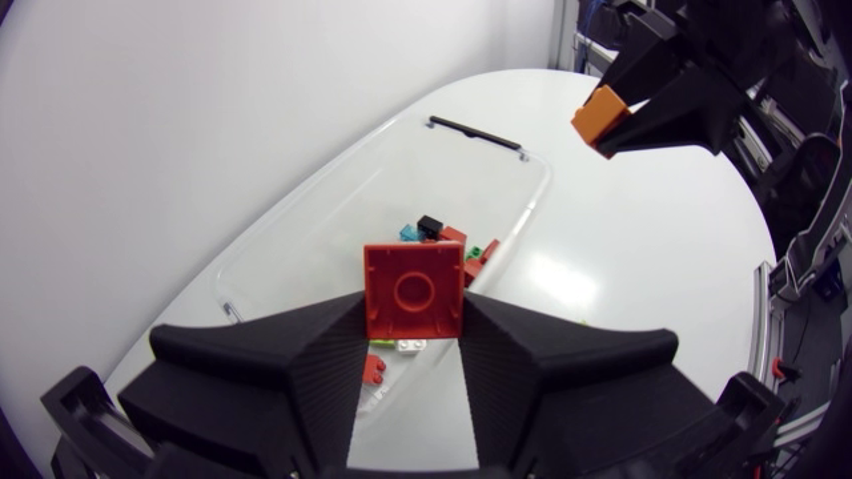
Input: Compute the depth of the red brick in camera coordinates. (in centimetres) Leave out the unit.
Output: 9
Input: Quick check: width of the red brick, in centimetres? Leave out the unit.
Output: 3
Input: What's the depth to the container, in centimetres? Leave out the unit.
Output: 30
